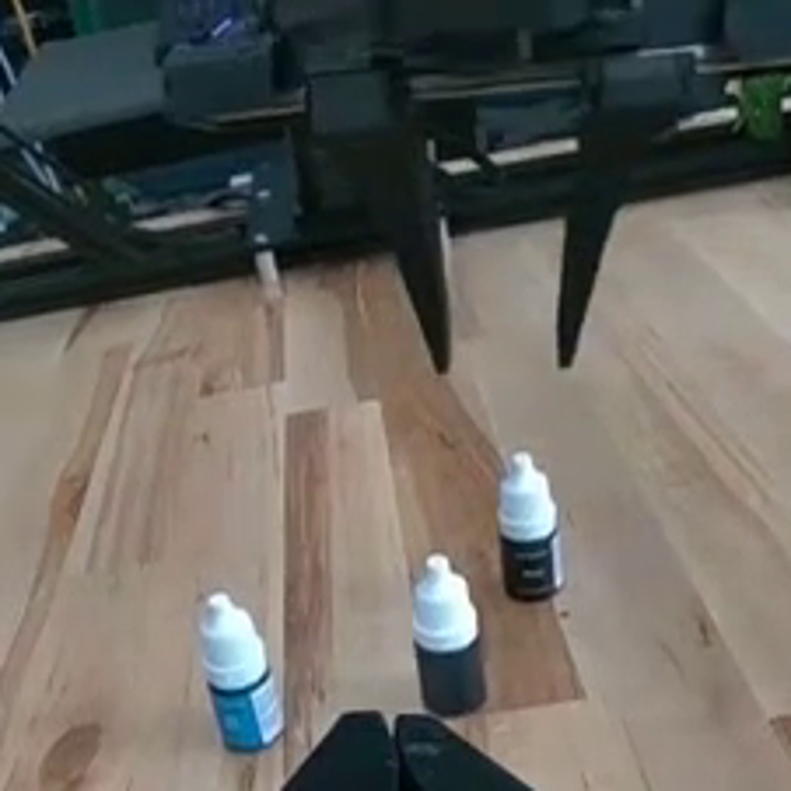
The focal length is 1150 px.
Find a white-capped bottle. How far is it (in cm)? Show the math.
Location: (239, 670)
Endpoints: (219, 592), (259, 751)
Span in pixels = √((259 - 219)² + (751 - 592)²) = 164 px
True span ≈ 4.9 cm
Depth = focal length × true span / span in pixels = 1150 × 4.9 / 164 = 34.4 cm
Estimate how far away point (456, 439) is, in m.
0.477
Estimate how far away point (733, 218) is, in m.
0.644
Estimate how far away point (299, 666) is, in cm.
36.6
